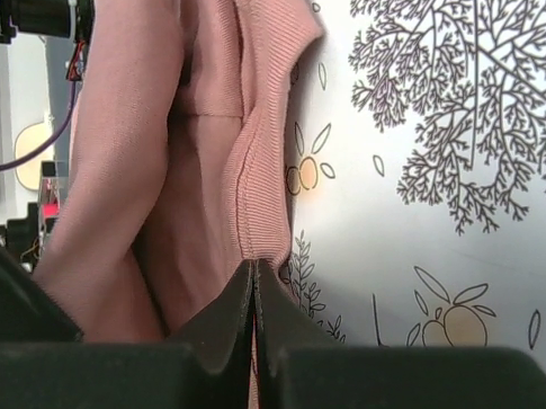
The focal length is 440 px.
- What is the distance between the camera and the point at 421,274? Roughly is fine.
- approximately 10 cm
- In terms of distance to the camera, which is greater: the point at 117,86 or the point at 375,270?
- the point at 117,86
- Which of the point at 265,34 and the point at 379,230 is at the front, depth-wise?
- the point at 379,230
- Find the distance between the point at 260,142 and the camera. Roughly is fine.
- approximately 14 cm
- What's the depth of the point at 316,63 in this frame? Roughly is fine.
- approximately 12 cm
